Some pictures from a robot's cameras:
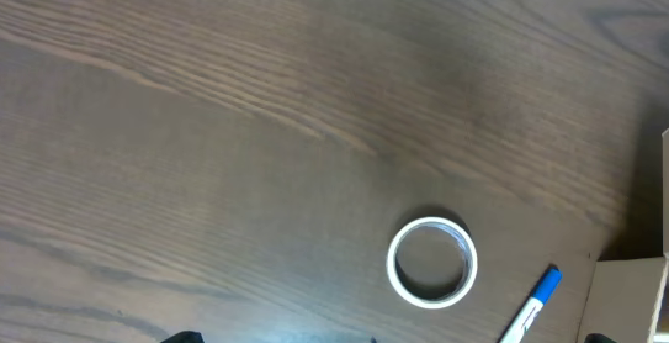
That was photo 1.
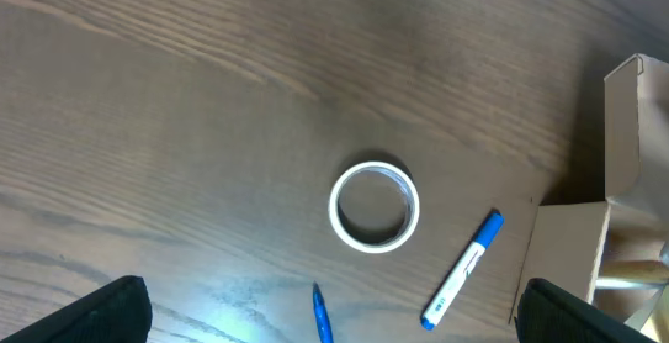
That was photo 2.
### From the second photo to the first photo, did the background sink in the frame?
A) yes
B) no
A)

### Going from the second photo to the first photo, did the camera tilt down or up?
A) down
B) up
B)

